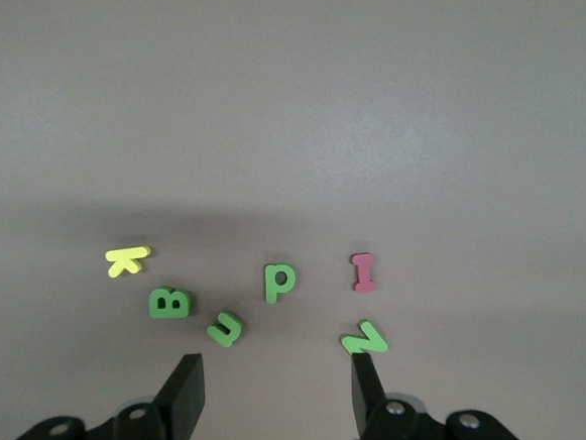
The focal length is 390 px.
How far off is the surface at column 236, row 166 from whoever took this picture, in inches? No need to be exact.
12
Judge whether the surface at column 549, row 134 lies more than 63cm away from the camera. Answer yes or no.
no
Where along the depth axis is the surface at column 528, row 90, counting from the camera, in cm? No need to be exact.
31
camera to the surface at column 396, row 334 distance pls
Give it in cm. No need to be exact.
33
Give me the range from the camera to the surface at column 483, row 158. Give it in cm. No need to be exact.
31
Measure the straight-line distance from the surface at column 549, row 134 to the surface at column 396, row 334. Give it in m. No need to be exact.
0.21
